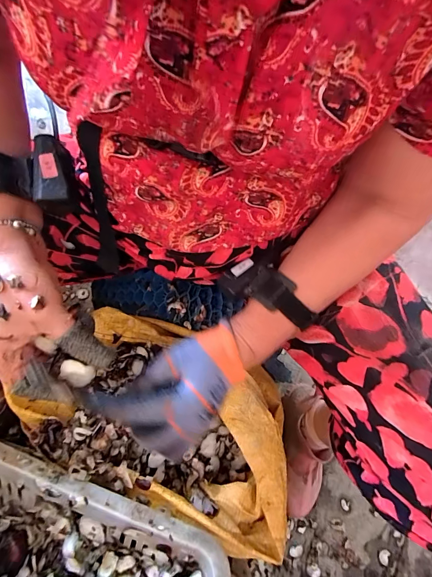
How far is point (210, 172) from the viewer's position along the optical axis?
0.871ft

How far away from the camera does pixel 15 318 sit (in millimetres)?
245

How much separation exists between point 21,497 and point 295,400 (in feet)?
1.47

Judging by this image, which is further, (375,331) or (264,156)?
(375,331)

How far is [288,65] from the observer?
0.16 metres

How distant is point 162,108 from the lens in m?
0.19

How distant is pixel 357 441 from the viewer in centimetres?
29.8

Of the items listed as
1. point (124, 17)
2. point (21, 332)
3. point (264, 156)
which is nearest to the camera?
point (124, 17)

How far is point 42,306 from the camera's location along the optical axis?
0.806 feet

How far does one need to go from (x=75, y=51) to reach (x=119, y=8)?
1.98 inches

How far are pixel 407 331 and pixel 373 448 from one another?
106mm

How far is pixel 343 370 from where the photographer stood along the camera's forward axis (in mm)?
294

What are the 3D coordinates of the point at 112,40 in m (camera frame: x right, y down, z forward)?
(-0.049, -0.118, 0.151)

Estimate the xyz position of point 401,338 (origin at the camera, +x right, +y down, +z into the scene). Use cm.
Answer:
(15.8, 4.3, 27.1)

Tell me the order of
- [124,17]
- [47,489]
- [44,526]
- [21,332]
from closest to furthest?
1. [124,17]
2. [21,332]
3. [47,489]
4. [44,526]

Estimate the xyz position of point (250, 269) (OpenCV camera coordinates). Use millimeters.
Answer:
(37, -20, 333)

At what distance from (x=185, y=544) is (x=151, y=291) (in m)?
0.30

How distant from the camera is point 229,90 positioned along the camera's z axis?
0.17 meters

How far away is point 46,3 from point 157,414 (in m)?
0.27

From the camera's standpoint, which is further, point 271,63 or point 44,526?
point 44,526

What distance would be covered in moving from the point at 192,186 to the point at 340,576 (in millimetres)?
725

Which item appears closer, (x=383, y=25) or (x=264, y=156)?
(x=383, y=25)

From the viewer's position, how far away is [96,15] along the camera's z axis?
0.542 ft
